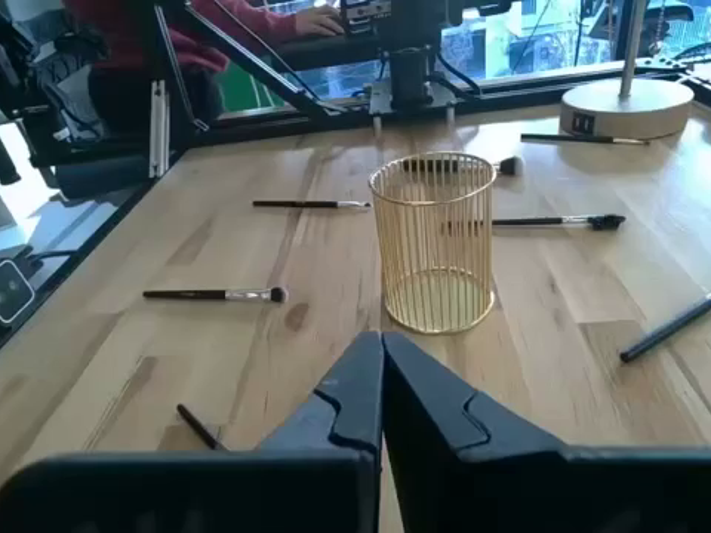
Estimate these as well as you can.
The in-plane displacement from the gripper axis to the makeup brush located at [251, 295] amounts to 8.6 centimetres to the left and 10.7 centimetres down.
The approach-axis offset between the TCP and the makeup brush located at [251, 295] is 27.2 centimetres.
